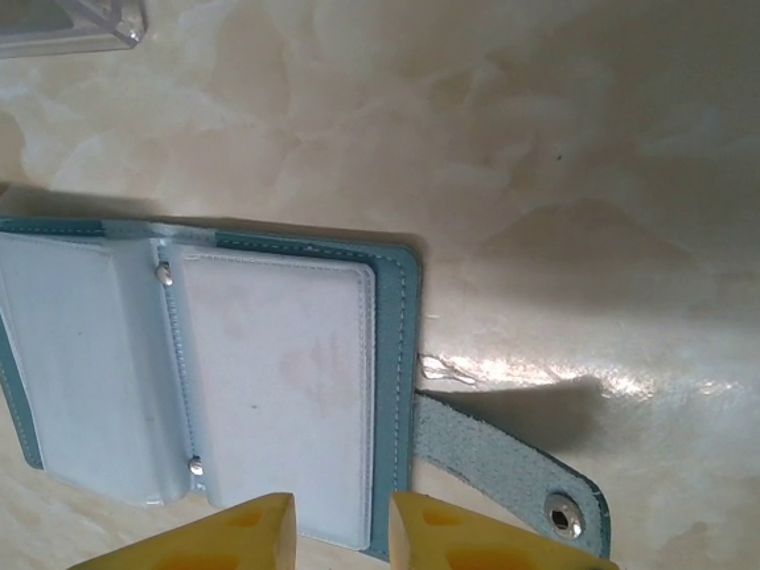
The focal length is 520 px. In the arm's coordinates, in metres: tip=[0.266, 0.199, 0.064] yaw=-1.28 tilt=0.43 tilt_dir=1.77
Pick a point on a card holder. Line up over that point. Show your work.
Card holder: at (201, 381)
Going straight down, the gripper lands at: (428, 376)
Gap right in the image ~ -0.068 m
Gap up in the image ~ -0.012 m
Image right, in the arm's axes = (cos(yaw), sin(yaw)) = (cos(-1.28), sin(-1.28)) = (0.287, -0.958)
Image up, in the arm's axes = (-sin(yaw), cos(yaw)) = (0.958, 0.287)
Move = gap right * image right + gap up * image up = -0.068 * (0.287, -0.958) + (-0.012) * (0.958, 0.287) = (-0.031, 0.062) m
Target = tip + move = (0.266, 0.199) + (-0.031, 0.062) = (0.235, 0.261) m
Distance to move = sqrt((-0.031)**2 + 0.062**2) = 0.069 m
Lined up before moving (within 0.02 m)? 0.069 >= 0.02, so no
